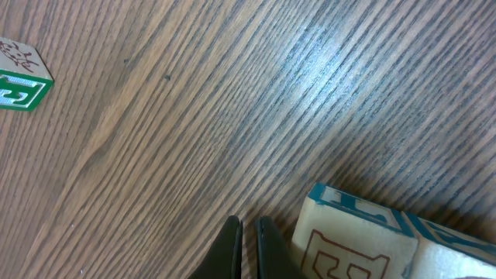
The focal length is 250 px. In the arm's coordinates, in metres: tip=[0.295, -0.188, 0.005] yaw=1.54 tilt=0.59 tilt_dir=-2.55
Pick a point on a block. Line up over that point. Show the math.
Block: pixel (26, 81)
Going straight down, the gripper lands at: (258, 219)
Offset right in the image ≈ -0.139 m
Offset up in the image ≈ 0.068 m
Image right, in the arm's axes = (cos(yaw), sin(yaw)) = (cos(1.54), sin(1.54)) = (0.031, 1.000)
Image up, in the arm's axes = (-sin(yaw), cos(yaw)) = (-1.000, 0.031)
Move = offset right × image right + offset up × image up = -0.139 × (0.031, 1.000) + 0.068 × (-1.000, 0.031) = (-0.072, -0.137) m
New position = tip + move = (0.295, -0.188) + (-0.072, -0.137) = (0.223, -0.325) m
Distance to move = √((-0.072)² + (-0.137)²) = 0.155 m
Lined up already (within 0.02 m)? 0.155 ≥ 0.02, so no
